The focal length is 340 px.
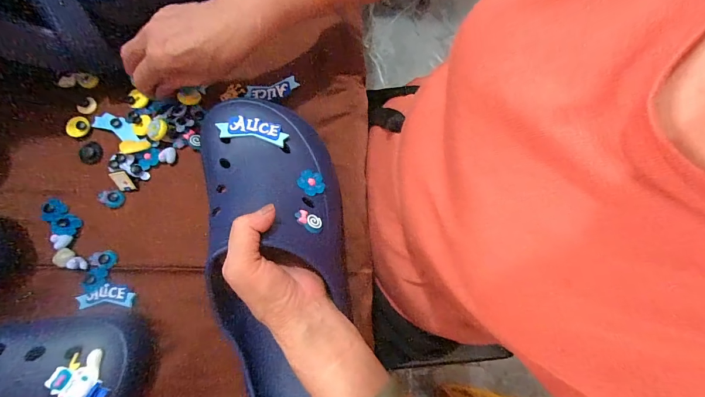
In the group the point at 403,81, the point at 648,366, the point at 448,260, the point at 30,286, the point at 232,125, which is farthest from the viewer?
the point at 403,81

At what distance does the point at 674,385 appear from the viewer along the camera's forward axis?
144mm

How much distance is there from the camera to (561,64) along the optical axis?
0.176 metres

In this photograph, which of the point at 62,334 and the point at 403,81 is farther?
the point at 403,81

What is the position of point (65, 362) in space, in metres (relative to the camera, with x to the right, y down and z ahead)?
(-0.233, 0.133, 0.276)

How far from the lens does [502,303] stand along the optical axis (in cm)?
20.7

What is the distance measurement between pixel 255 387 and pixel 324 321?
9.3cm

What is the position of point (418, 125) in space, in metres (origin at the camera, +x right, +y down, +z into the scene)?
(0.060, -0.067, 0.308)

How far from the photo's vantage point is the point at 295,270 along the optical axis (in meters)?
0.274

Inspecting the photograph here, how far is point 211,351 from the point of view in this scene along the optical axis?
1.092 ft

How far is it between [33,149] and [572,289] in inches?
20.40

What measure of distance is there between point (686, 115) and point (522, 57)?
8.0 centimetres

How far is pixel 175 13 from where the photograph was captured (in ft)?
0.979

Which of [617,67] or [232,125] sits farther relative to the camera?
[232,125]

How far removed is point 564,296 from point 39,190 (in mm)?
502

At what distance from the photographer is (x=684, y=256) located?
140 millimetres

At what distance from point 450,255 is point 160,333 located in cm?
29.0

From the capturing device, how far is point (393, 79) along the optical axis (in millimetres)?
1148

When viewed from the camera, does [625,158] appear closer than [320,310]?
Yes

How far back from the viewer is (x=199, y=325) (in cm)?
33.5

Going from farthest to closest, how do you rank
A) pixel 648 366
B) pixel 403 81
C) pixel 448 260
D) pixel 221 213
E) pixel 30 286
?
1. pixel 403 81
2. pixel 30 286
3. pixel 221 213
4. pixel 448 260
5. pixel 648 366

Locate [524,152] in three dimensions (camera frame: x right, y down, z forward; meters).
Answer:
(0.094, -0.025, 0.186)

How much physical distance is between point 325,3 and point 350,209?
0.661 feet
